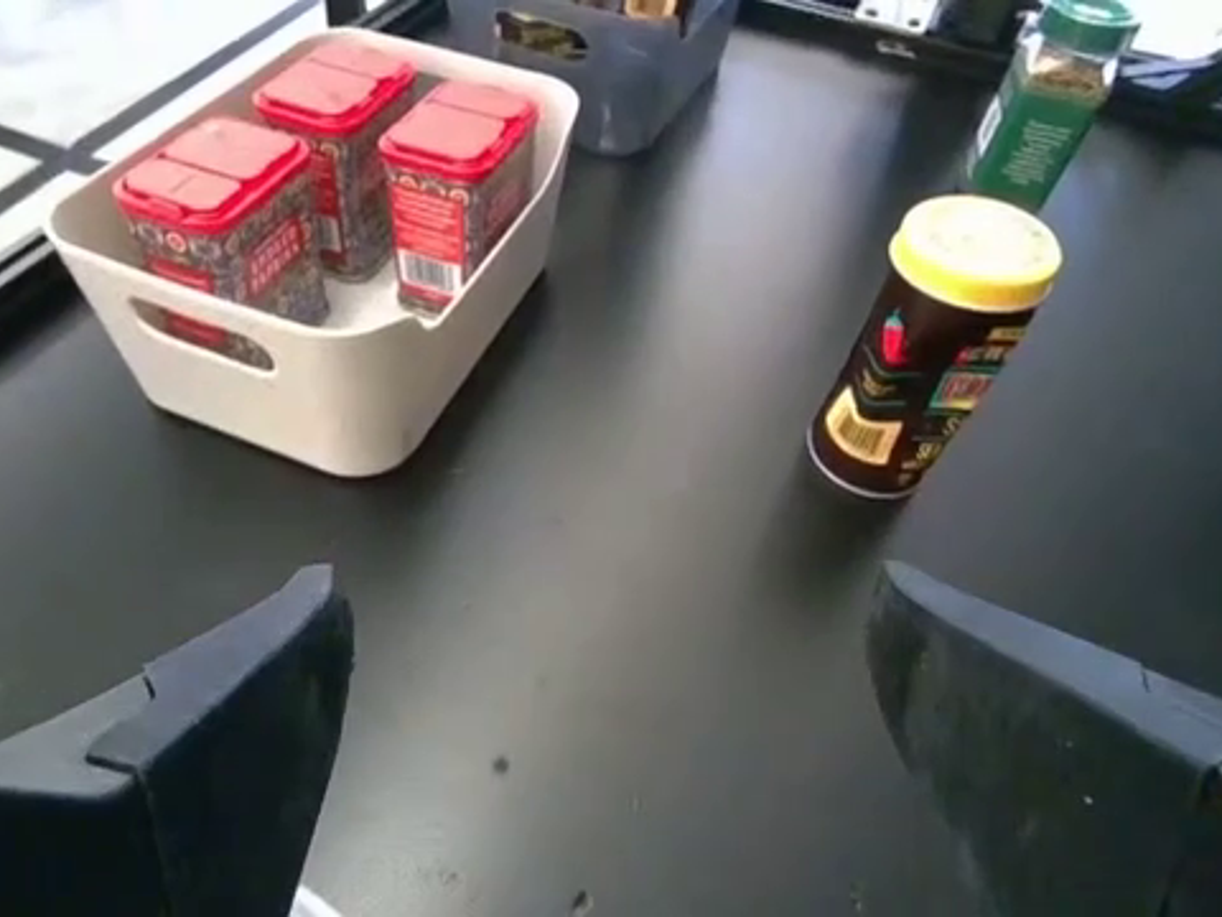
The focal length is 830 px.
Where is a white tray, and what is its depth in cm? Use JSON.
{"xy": [339, 408], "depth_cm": 28.6}
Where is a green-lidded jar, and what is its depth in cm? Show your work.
Pixel: (1047, 77)
Edges: (1005, 78), (1094, 117)
Size in pixels = √((1094 − 1005)² + (117 − 78)²) = 97 px
Actual size ≈ 4.8 cm
Depth = focal length × actual size / size in pixels = 830 × 4.8 / 97 = 41.1 cm
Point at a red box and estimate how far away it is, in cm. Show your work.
Pixel: (215, 194)
Edges: (123, 176), (311, 233)
Size in pixels = √((311 − 123)² + (233 − 176)²) = 196 px
Actual size ≈ 7.1 cm
Depth = focal length × actual size / size in pixels = 830 × 7.1 / 196 = 30.1 cm
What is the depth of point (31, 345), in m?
0.361
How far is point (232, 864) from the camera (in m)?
0.072
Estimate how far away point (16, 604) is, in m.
0.280
